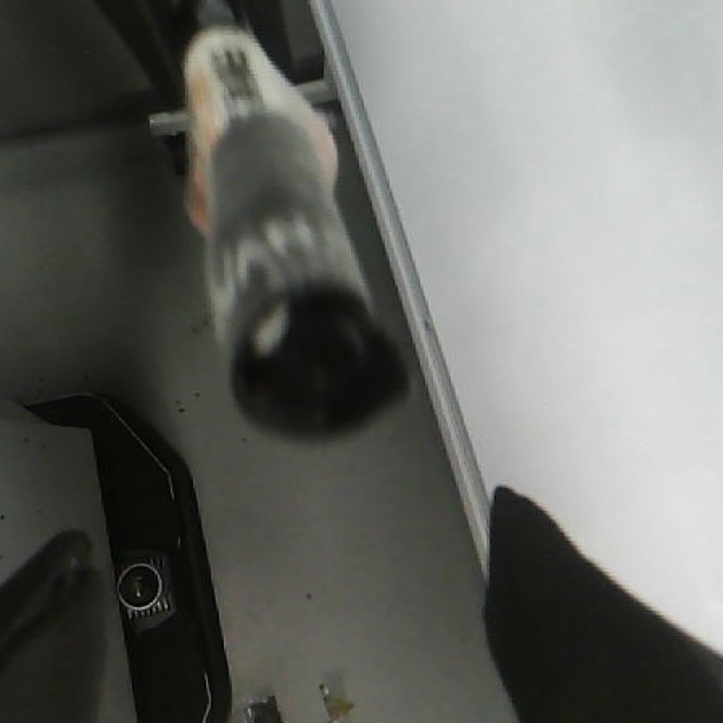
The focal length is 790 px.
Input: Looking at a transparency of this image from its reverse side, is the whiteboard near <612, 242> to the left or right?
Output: left
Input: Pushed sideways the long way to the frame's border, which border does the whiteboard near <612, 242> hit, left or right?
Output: left
